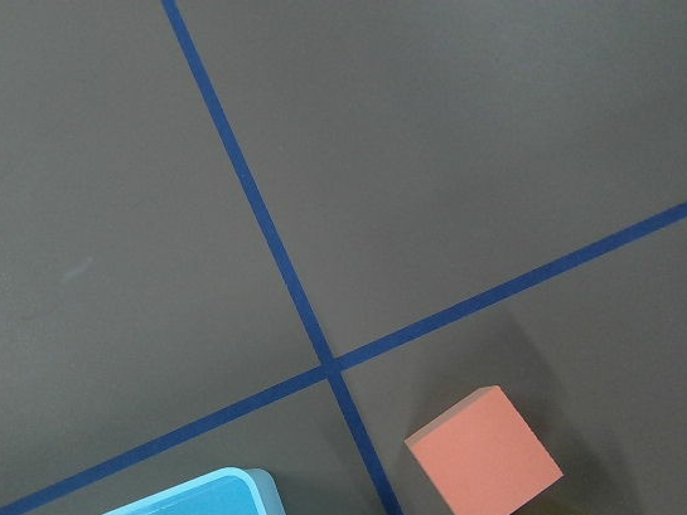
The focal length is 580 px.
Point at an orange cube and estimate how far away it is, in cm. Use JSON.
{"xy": [478, 452], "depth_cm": 33.5}
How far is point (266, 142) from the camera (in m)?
0.438
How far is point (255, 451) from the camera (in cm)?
40.4
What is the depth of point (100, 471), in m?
0.411
